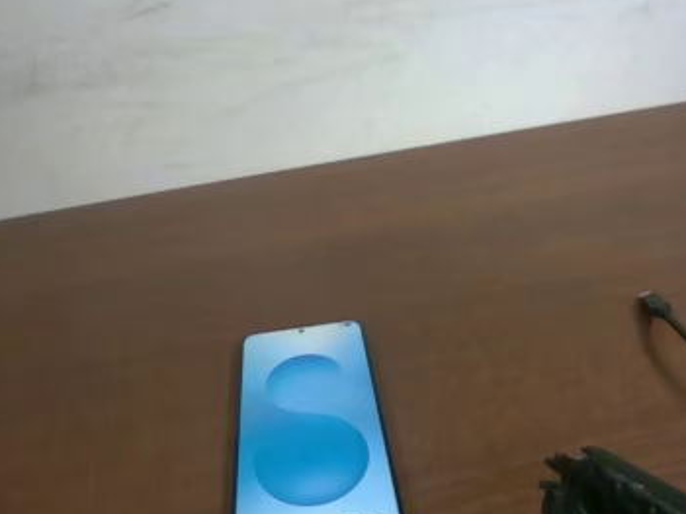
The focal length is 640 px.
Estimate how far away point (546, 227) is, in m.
0.47
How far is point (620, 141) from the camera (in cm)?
57.2
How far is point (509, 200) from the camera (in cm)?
51.0
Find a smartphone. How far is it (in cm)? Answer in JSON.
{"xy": [319, 513], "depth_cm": 28.0}
